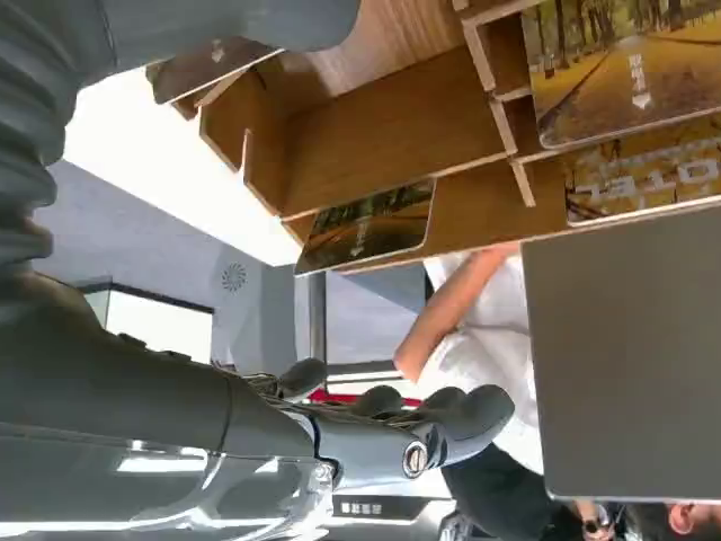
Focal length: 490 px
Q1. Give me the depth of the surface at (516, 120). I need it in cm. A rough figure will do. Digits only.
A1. 16

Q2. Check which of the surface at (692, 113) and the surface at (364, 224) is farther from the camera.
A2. surface at (364, 224)

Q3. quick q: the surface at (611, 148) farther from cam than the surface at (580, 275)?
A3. no

